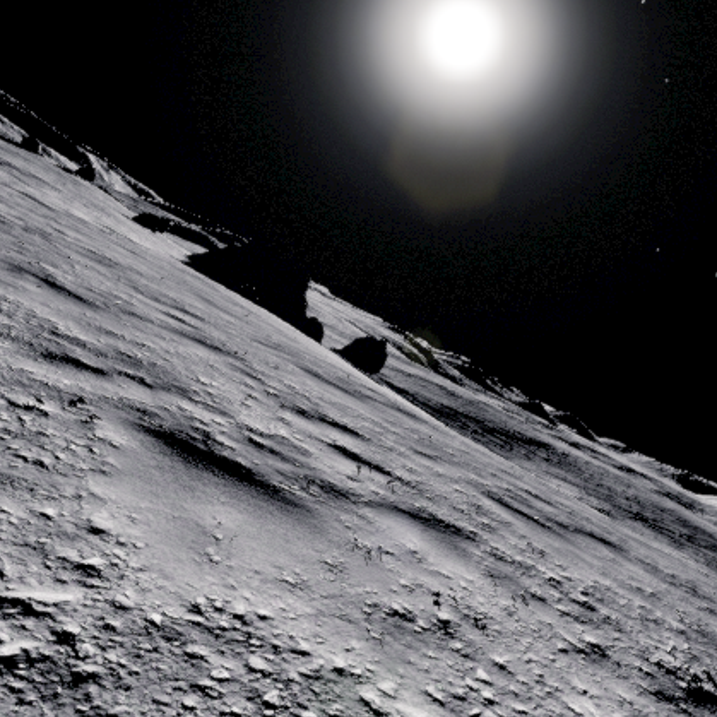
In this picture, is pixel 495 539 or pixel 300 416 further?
pixel 300 416

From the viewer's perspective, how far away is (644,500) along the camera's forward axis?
61046 millimetres

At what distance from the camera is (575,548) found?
5.71 meters

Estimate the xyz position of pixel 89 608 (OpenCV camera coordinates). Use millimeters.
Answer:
(-826, 784, 1693)

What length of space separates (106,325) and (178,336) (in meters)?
1.26

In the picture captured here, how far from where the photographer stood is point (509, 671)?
2.34m

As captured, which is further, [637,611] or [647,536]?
[647,536]

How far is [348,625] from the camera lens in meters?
2.18

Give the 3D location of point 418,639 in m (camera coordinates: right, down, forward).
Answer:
(0.27, 1.27, 2.30)

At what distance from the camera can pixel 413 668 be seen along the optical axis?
2060 mm

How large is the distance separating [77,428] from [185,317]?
18.9 ft

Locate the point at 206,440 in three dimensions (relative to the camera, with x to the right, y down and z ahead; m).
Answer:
(-0.98, 0.56, 3.65)

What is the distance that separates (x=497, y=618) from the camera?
288cm

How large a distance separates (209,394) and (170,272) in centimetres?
1056

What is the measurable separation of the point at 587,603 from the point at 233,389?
12.2 feet

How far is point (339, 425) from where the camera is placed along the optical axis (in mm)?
6155

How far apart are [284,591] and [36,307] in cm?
399

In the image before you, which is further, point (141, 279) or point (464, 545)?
point (141, 279)

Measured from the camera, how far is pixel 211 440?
3697mm

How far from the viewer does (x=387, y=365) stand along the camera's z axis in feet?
254

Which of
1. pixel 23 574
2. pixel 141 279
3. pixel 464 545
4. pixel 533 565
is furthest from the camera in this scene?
pixel 141 279

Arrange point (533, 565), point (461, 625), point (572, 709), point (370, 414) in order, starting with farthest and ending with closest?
point (370, 414) → point (533, 565) → point (461, 625) → point (572, 709)

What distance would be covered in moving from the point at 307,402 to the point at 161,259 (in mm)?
12644
